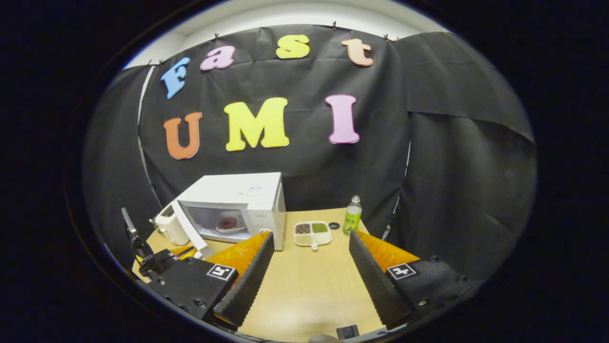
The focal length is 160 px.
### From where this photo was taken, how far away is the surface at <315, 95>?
71.2 cm

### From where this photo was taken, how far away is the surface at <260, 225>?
45.1 cm

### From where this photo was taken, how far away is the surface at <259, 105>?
72.2 cm

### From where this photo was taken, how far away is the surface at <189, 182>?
78.9 cm

